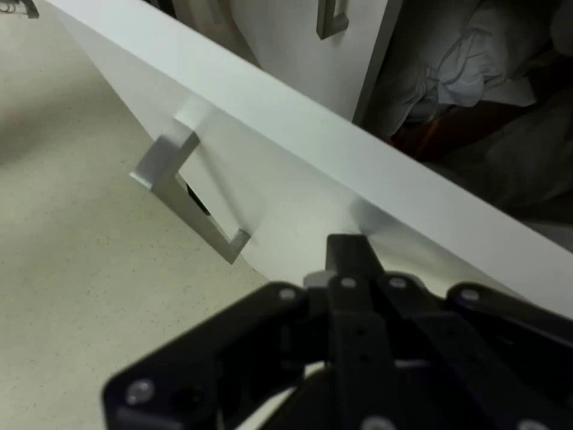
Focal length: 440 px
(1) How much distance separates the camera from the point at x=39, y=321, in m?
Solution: Roughly 0.928 m.
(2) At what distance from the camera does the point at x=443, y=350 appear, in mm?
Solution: Roughly 93 mm.
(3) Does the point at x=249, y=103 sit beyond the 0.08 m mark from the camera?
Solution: yes
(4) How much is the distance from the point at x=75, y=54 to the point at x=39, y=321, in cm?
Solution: About 66.2 cm apart.
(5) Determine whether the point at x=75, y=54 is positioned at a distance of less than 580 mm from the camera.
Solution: no
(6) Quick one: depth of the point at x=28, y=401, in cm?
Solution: Somewhere near 88.7 cm.
